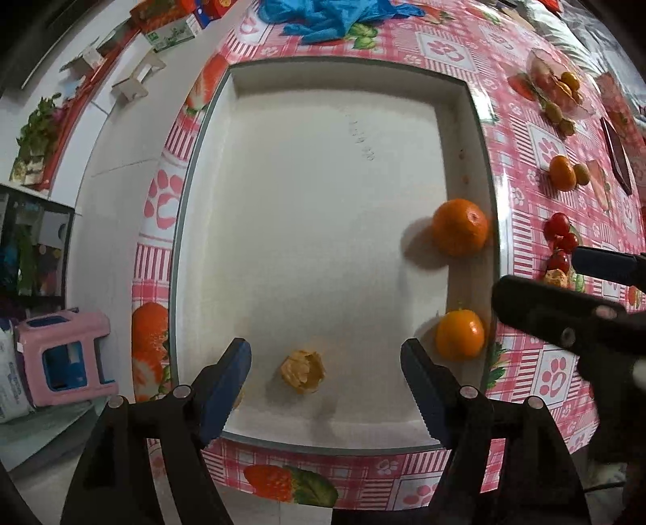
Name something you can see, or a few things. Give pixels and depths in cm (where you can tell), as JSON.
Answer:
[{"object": "white tray", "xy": [347, 68], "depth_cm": 15.4}, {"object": "pink stool", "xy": [61, 354]}, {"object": "husked golden berry", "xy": [302, 371], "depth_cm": 14.3}]

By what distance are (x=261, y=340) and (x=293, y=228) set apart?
0.265ft

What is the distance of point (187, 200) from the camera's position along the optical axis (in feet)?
0.470

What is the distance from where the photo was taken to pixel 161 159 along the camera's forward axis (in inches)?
5.52

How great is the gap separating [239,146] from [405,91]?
0.153 meters

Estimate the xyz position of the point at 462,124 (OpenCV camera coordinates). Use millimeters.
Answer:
(118, -131, 163)

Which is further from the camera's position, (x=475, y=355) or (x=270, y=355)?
(x=270, y=355)

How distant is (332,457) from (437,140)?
0.273 metres

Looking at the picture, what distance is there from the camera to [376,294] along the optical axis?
165 mm

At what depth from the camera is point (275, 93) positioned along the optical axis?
176 mm

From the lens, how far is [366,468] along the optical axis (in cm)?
16.0

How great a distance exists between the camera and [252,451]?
16.3 centimetres

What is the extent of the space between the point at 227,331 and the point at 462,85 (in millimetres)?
279

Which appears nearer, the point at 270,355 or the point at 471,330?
the point at 471,330

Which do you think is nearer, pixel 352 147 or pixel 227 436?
pixel 227 436

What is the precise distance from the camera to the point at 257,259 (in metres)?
0.169

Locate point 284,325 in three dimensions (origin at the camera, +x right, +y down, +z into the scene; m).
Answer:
(-0.028, 0.034, 0.166)

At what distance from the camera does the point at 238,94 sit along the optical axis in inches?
6.90
